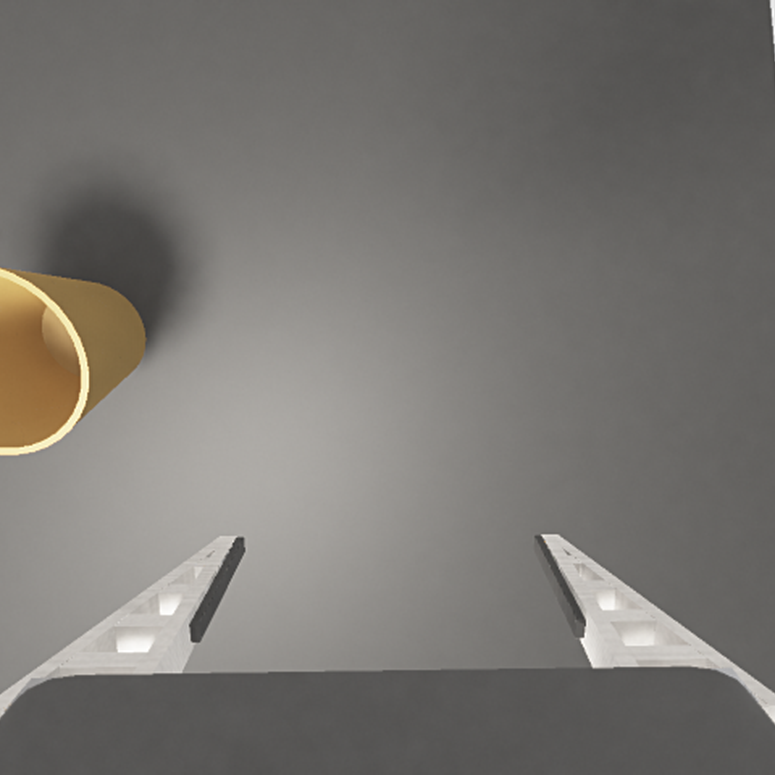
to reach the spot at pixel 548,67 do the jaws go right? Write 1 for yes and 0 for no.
1

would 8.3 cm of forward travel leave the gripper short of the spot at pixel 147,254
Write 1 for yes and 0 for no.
1

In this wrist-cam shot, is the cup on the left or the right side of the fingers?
left

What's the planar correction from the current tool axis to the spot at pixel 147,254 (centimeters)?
13.9 cm to the left and 6.5 cm up

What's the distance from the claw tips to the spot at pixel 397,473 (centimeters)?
20.8 cm

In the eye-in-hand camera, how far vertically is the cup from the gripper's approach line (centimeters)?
1.3 cm up

